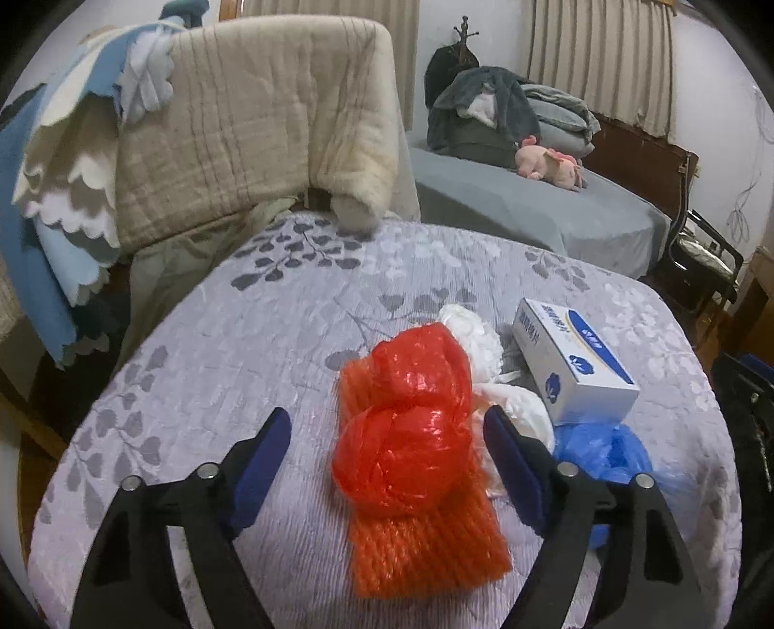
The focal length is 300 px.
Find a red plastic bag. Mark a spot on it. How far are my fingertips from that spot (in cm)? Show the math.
Where the fingertips would meet: pixel (386, 407), depth ~ 13.1 cm
Red plastic bag: pixel (401, 453), depth ~ 9.9 cm
Forward = object depth - fingertip depth = 9.9 - 13.1 = -3.2 cm
Right of the fingertips ~ 0.6 cm
Down from the fingertips ~ 0.9 cm
Total distance = sqrt(forward**2 + right**2 + down**2) = sqrt((-3.2)**2 + 0.6**2 + 0.9**2) = 3.4 cm
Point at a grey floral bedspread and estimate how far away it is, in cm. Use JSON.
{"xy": [264, 335], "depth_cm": 20.7}
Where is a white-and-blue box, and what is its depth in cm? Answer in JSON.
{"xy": [581, 381], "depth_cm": 12.6}
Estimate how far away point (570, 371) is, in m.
0.133
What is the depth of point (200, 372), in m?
0.176
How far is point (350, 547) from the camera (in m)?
0.111
